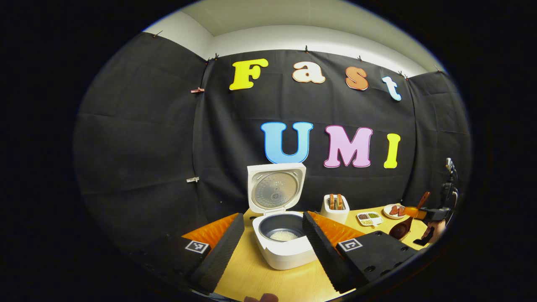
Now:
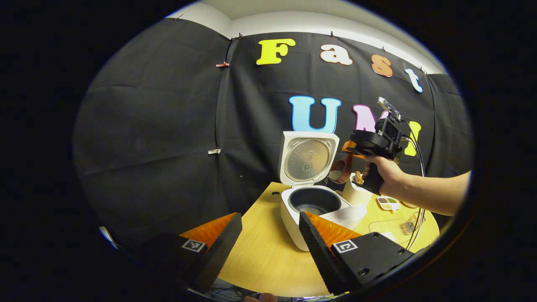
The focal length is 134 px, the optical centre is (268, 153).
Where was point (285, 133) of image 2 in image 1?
[249, 168]
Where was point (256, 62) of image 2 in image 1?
[229, 87]
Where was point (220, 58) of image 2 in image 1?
[195, 82]
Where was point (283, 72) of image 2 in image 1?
[255, 97]
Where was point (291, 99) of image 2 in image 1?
[263, 126]
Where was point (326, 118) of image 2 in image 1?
[298, 143]
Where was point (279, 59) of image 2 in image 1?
[251, 83]
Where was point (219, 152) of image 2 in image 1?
[197, 180]
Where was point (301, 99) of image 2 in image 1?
[273, 125]
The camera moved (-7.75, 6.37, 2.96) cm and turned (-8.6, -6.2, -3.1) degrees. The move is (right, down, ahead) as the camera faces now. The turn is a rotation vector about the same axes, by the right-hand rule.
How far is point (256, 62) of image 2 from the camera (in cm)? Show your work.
In image 1: (229, 87)
Lens distortion: too large to triangulate
Depth by eye ≈ 76.4 cm
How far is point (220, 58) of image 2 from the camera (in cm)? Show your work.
In image 1: (195, 82)
Lens distortion: too large to triangulate
Depth by eye ≈ 73.5 cm
